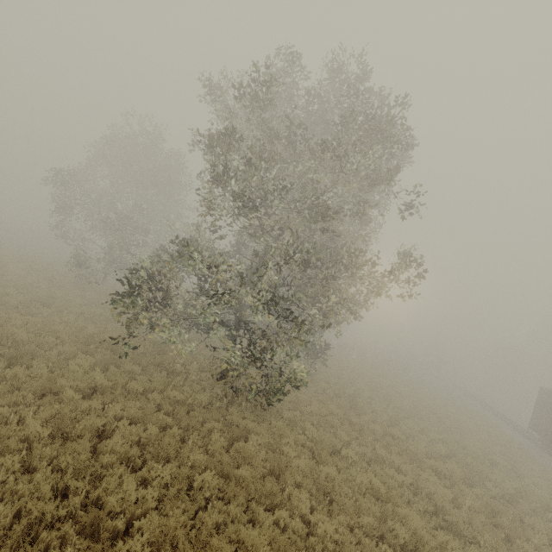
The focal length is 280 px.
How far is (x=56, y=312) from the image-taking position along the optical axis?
1470cm

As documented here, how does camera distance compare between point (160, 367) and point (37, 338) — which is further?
point (160, 367)

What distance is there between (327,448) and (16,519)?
29.1ft

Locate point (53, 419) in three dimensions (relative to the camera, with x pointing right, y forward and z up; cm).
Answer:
(-578, 716, -372)

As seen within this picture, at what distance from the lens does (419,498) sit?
31.3ft

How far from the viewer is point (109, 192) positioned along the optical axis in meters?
27.8

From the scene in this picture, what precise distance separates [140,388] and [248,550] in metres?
6.31

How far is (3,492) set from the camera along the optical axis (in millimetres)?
5180

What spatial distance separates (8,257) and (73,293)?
34.9ft

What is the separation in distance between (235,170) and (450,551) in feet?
45.2

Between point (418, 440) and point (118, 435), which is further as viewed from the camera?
point (418, 440)

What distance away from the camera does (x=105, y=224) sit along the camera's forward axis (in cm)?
2612

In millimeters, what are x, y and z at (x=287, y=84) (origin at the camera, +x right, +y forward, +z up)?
(570, 13500, 9345)

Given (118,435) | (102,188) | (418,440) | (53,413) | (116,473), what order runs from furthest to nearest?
(102,188), (418,440), (53,413), (118,435), (116,473)

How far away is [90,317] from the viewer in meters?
16.3

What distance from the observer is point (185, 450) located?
7.49 m

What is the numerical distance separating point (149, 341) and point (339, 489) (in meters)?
12.1

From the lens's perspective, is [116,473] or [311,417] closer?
[116,473]

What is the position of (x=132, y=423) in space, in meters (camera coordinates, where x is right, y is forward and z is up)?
(-4.59, 8.81, -4.70)

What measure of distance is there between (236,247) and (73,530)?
13.5 meters

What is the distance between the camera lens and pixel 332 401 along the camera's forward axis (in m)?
17.1

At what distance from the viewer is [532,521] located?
406 inches

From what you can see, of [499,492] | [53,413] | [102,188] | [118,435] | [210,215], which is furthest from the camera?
[102,188]
